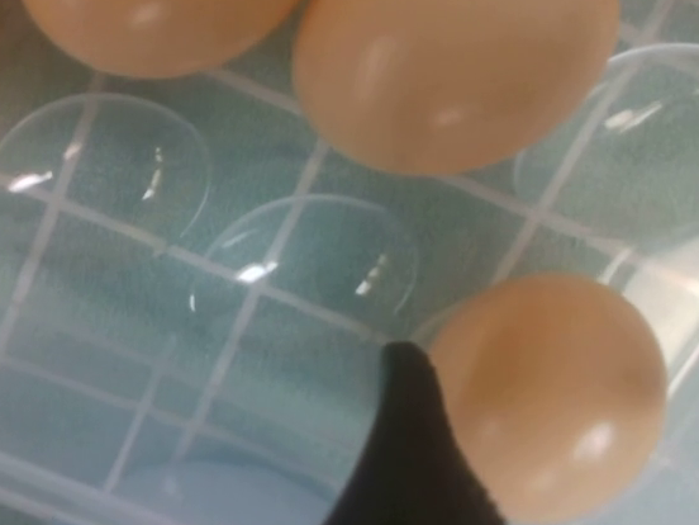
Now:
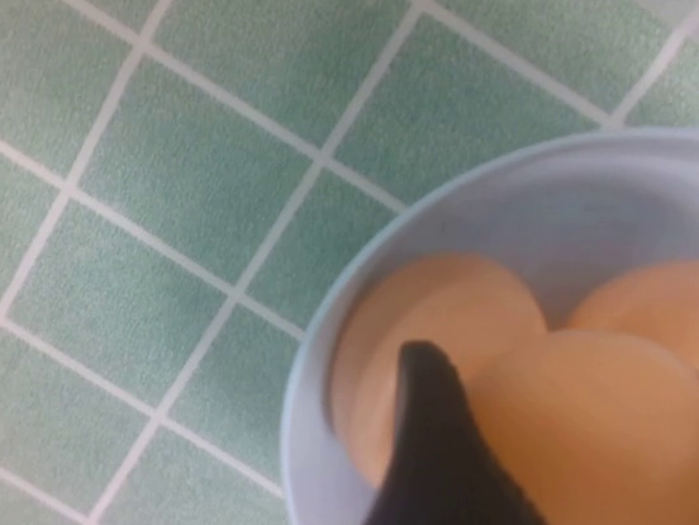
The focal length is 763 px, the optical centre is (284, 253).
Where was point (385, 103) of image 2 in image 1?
[1, 436]
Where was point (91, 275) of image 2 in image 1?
out of view
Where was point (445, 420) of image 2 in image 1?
on the gripper
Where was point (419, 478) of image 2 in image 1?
on the gripper
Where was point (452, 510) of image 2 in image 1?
on the gripper
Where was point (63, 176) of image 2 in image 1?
out of view
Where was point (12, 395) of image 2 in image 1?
out of view
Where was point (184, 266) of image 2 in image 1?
out of view
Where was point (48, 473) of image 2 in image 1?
out of view
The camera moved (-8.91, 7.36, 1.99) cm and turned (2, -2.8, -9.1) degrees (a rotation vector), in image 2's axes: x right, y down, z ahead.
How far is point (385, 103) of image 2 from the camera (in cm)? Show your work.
Same point in image 1: (1, 436)
Lens distortion: small
Corrected for the turn = (1, 436) rotated by (-2, 2.8, 9.1) degrees = (13, 417)
Disparity in x = 13 - 385 = -372 px
Pixels from centre = 13 - 284 = -271 px
Depth = (focal length * move right - pixels from centre * move ahead) / disparity = (763 * (-8.91) - (-271) * 1.99) / (-372) = (-6798.33 - (-539.29)) / (-372) = -6259.04 / (-372) = 16.8 cm
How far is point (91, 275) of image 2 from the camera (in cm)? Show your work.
Same point in image 1: out of view, so can't triangulate
Estimated depth ≈ 19.1 cm
